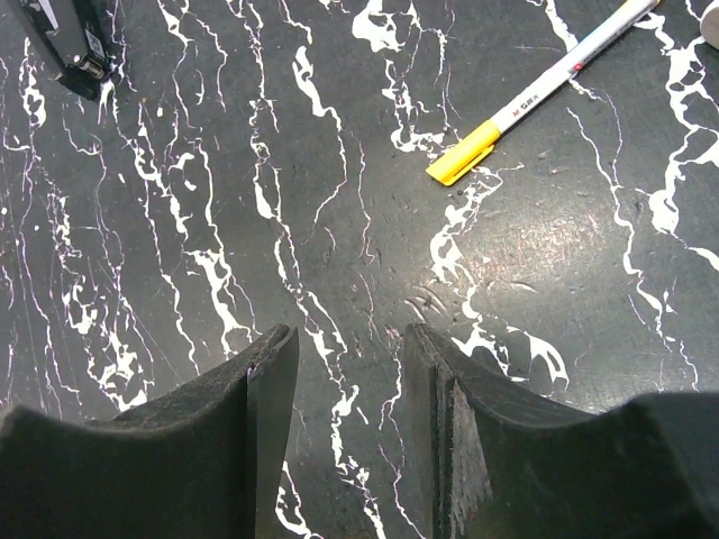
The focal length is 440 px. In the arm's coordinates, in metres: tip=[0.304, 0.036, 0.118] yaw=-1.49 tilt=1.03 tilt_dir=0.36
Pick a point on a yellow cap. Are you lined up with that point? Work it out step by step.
Yellow cap: pixel (475, 146)
Spot straight below the gripper: (420, 319)
Gap right in the image ≈ 0.034 m
Gap up in the image ≈ 0.092 m
Image right, in the arm's axes = (cos(yaw), sin(yaw)) = (cos(-1.49), sin(-1.49)) = (0.081, -0.997)
Image up, in the arm's axes = (-sin(yaw), cos(yaw)) = (0.997, 0.081)
Move = gap right · image right + gap up · image up = 0.034 · (0.081, -0.997) + 0.092 · (0.997, 0.081) = (0.094, -0.026) m
Target = tip + move = (0.304, 0.036) + (0.094, -0.026) = (0.398, 0.010) m
Length of the move = √(0.094² + (-0.026)²) = 0.098 m
Lined up (within 0.02 m)? 0.098 ≥ 0.02, so no
